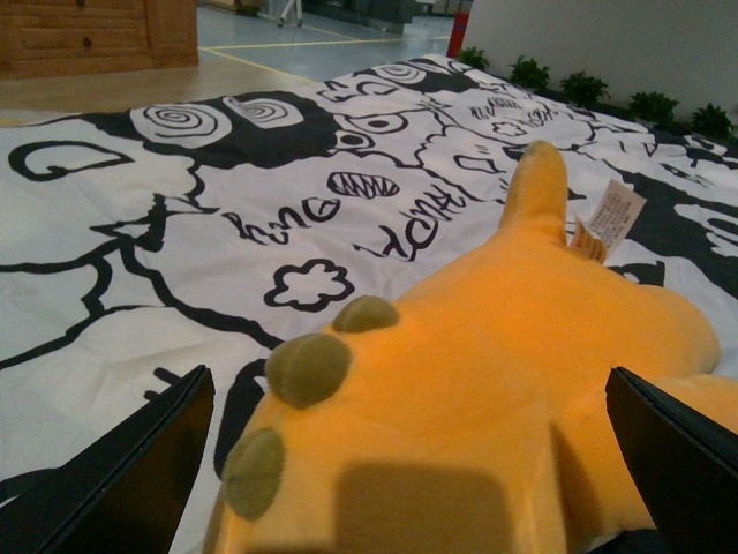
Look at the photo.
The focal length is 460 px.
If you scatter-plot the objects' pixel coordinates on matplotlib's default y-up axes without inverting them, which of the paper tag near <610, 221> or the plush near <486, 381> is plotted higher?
the plush
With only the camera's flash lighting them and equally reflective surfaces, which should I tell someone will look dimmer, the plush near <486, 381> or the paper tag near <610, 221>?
the paper tag
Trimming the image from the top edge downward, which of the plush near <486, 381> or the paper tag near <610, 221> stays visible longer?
the plush
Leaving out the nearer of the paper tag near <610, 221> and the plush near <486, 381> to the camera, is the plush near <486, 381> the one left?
no
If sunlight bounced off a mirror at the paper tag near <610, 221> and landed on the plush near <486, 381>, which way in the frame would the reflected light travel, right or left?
left
